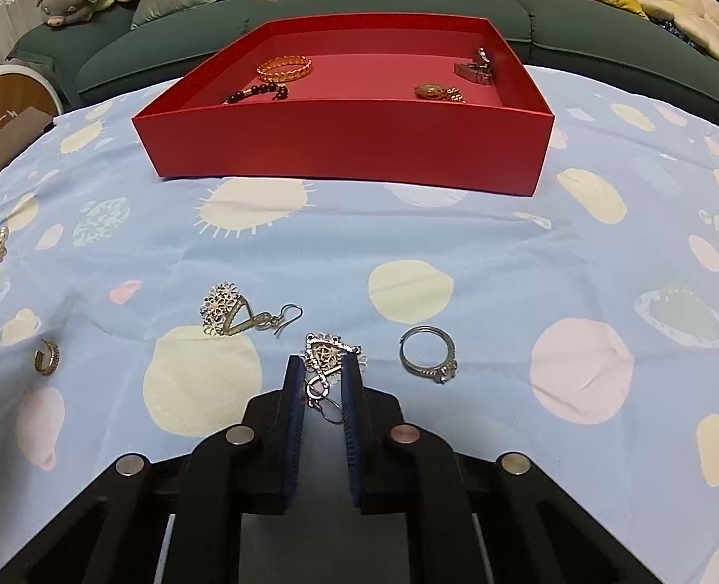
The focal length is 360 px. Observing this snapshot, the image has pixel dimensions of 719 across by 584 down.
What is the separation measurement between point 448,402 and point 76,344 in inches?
6.76

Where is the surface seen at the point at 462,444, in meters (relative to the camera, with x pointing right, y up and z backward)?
(0.035, -0.050, -0.110)

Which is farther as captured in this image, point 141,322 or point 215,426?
point 141,322

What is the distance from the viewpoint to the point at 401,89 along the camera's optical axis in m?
0.267

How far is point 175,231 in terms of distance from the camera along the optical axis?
0.182 m

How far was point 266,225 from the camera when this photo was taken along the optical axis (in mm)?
174

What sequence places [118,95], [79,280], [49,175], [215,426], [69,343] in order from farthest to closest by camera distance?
[118,95], [49,175], [79,280], [69,343], [215,426]

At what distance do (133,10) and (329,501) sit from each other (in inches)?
67.46

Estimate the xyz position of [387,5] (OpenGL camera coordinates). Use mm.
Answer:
(87, 672, -662)

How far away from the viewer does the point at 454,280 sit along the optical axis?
14.8cm

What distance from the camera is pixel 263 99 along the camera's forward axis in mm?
275

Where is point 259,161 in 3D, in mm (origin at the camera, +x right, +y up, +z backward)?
(-56, 74, -192)

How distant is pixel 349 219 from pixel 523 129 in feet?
0.315

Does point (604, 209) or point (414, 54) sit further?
point (414, 54)

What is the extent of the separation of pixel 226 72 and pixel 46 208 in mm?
204

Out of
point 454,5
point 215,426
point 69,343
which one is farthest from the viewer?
point 454,5

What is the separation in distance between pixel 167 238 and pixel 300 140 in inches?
3.58

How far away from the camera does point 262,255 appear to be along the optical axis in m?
0.165

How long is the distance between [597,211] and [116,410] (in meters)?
0.255

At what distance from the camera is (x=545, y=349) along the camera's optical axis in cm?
12.6

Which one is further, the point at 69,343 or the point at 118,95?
the point at 118,95

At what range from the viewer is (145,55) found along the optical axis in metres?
0.753

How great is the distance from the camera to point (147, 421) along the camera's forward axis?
118mm
